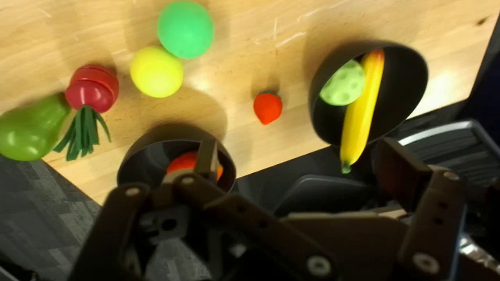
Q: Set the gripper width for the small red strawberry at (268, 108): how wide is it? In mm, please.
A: About 42 mm.
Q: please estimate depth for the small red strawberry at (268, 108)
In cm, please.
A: The depth is 40.1 cm.
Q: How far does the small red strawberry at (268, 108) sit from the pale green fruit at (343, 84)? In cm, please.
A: That's roughly 10.5 cm.
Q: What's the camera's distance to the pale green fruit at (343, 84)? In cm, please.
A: The camera is 35.3 cm from the pale green fruit at (343, 84).
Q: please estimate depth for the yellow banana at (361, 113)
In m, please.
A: Approximately 0.401 m.
